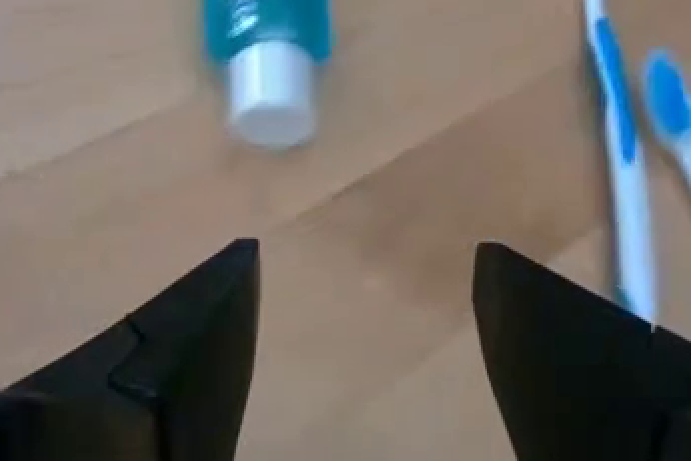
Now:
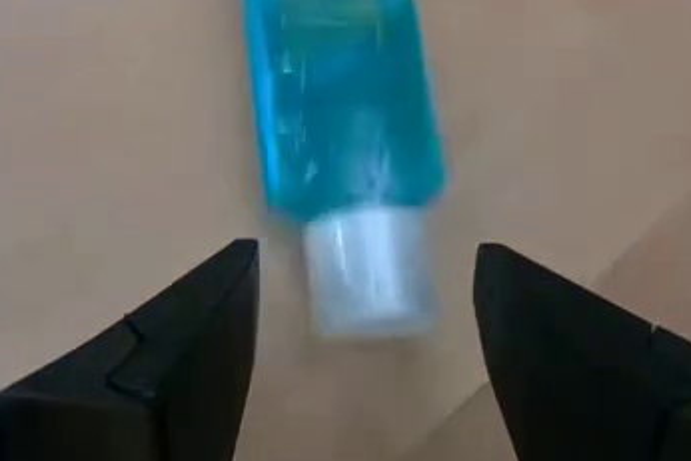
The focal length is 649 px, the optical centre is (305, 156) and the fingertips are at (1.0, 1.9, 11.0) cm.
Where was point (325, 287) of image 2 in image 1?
[237, 97]
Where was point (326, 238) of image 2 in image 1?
[239, 65]
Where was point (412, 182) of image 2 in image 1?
[305, 34]
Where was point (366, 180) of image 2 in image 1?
[271, 30]
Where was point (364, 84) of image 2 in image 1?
out of view
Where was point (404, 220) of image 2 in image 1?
[295, 53]
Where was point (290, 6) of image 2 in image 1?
out of view
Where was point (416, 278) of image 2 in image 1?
[304, 91]
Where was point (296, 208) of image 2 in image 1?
[223, 53]
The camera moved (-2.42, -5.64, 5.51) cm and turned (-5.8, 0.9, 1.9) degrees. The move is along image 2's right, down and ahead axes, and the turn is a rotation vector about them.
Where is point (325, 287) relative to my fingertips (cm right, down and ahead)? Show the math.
Match in image 1: (237, 97)
Lens distortion: small
With the camera's turn undone = (237, 97) rotated by (5.8, -0.9, -1.9) degrees = (223, 32)
Disparity in y = 32 − 287 = -255 px
Pixels from centre = 32 − 156 = -124 px
Depth = (focal length × move down − pixels from centre × move ahead) / disparity = (649 × (-5.64) − (-124) × 5.51) / (-255) = (-3660.36 − (-683.24)) / (-255) = -2977.12 / (-255) = 11.7 cm
Right of the camera = (x − centre x) × depth / focal length = (325 − 305) × 11.7 / 649 = 0.4 cm
Down from the camera = (y − centre y) × depth / focal length = (287 − 156) × 11.7 / 649 = 2.4 cm
Offset = (right, down, depth) − fingertips = (0.4, 2.4, 11.7) − (1.0, 1.9, 11.0) = (-0.6, 0.5, 0.7) cm
Would closing now pinch that exact spot? maybe
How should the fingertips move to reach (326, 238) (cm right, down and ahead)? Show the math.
Match in image 1: (239, 65)
Lens distortion: small
With the camera's turn undone = (239, 65) rotated by (5.8, -0.9, -1.9) degrees = (223, -1)
Disparity in y = -1 − 238 = -239 px
Pixels from centre = -1 − 156 = -157 px
Depth = (focal length × move down − pixels from centre × move ahead) / disparity = (649 × (-5.64) − (-157) × 5.51) / (-239) = (-3660.36 − (-865.07)) / (-239) = -2795.29 / (-239) = 11.7 cm
Right of the camera = (x − centre x) × depth / focal length = (326 − 305) × 11.7 / 649 = 0.4 cm
Down from the camera = (y − centre y) × depth / focal length = (238 − 156) × 11.7 / 649 = 1.5 cm
Offset = (right, down, depth) − fingertips = (0.4, 1.5, 11.7) − (1.0, 1.9, 11.0) = (-0.6, -0.4, 0.7) cm
Would closing now pinch that exact spot? maybe
